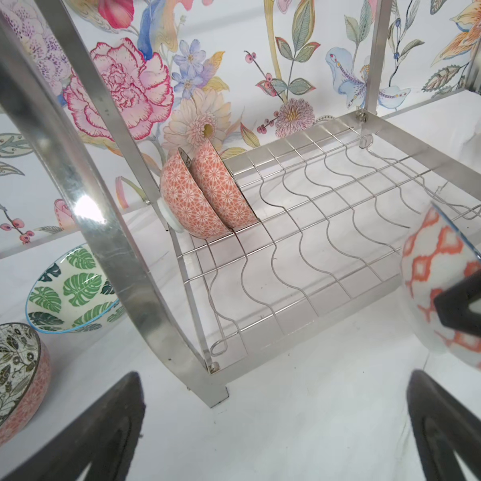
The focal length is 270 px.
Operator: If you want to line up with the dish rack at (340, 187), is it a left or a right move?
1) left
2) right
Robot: 2
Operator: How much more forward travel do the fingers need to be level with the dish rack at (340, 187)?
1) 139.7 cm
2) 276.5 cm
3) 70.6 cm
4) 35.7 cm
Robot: 4
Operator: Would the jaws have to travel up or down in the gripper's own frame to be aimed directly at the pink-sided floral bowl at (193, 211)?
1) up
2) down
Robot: 2
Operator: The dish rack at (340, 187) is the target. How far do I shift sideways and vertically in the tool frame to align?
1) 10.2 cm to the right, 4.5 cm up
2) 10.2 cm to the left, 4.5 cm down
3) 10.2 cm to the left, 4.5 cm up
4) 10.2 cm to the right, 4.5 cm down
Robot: 4
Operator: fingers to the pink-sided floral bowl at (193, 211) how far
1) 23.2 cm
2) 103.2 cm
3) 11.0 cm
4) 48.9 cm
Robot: 1
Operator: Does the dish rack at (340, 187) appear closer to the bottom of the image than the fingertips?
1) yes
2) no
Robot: 2
